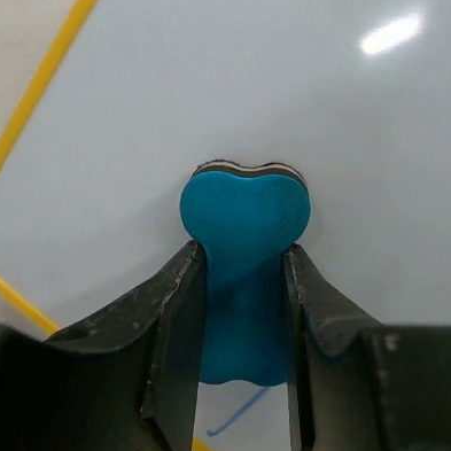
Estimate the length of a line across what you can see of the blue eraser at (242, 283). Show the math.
Real span ~ 6.6 cm
Opposite edges: (238, 379), (247, 168)
Apparent span = sqrt((247 - 238)**2 + (379 - 168)**2) = 211 px
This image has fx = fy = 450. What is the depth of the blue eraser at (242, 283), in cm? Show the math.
Depth = focal length * real span / apparent span = 450 * 6.6 / 211 = 14.1 cm
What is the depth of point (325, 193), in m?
0.161
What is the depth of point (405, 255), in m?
0.166
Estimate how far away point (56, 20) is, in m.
0.299
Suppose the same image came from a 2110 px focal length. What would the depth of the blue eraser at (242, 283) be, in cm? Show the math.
Depth = focal length * real span / apparent span = 2110 * 6.6 / 211 = 66.0 cm
